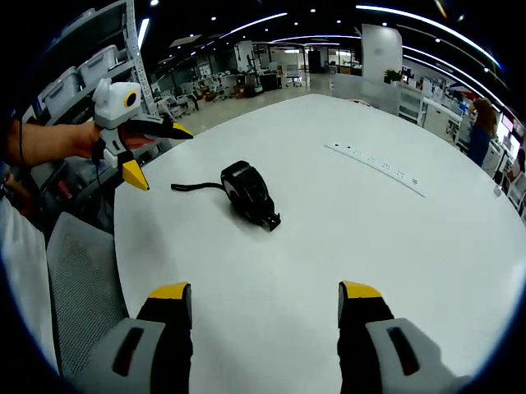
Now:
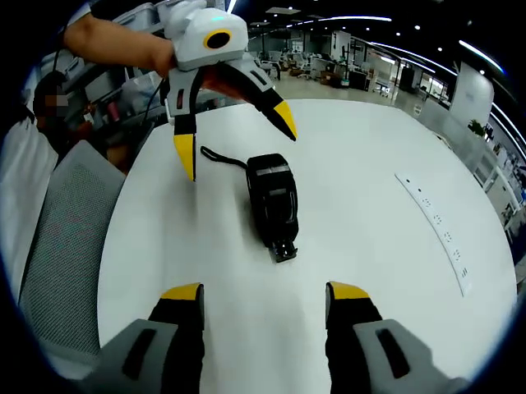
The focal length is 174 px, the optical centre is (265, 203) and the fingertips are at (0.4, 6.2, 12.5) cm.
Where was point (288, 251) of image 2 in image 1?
[274, 219]
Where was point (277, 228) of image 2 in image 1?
[260, 207]
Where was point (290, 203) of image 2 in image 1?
[262, 186]
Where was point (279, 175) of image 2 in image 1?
[248, 171]
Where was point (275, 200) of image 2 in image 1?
[253, 187]
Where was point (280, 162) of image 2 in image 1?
[245, 164]
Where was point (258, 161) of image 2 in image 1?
[230, 169]
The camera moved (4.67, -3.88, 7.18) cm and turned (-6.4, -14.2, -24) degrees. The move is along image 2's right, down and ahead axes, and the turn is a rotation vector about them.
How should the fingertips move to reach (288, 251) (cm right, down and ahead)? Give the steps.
Same point in image 1: (274, 219)
Lens distortion: small
Without the rotation = (274, 219) rotated by (6.4, 14.2, 24) degrees = (314, 212)
Shift in y = 212 - 251 = -39 px
Pixels from centre = 212 - 203 = 9 px
Depth = (focal length * move down - pixels from centre * move ahead) / shift = (174 * (-3.88) - 9 * 7.18) / (-39) = (-675.12 - 64.62) / (-39) = -739.74 / (-39) = 19.0 cm
Right of the camera ~ 2.6 cm
Down from the camera ~ 5.4 cm
Offset = (right, down, depth) - fingertips = (2.6, 5.4, 19.0) - (0.4, 6.2, 12.5) = (2.2, -0.8, 6.5) cm
Is that point where the fingertips would close? no
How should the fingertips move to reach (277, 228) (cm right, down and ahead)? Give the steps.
Same point in image 1: (260, 207)
Lens distortion: small
Without the rotation = (260, 207) rotated by (6.4, 14.2, 24) degrees = (305, 195)
Shift in y = 195 - 228 = -33 px
Pixels from centre = 195 - 203 = -8 px
Depth = (focal length * move down - pixels from centre * move ahead) / shift = (174 * (-3.88) - (-8) * 7.18) / (-33) = (-675.12 - (-57.44)) / (-33) = -617.68 / (-33) = 18.7 cm
Right of the camera = (x - centre x) * depth / focal length = (277 - 265) * 18.7 / 174 = 1.3 cm
Down from the camera = (y - centre y) * depth / focal length = (228 - 203) * 18.7 / 174 = 2.7 cm
Offset = (right, down, depth) - fingertips = (1.3, 2.7, 18.7) - (0.4, 6.2, 12.5) = (0.9, -3.5, 6.2) cm
Is that point where the fingertips would close? no
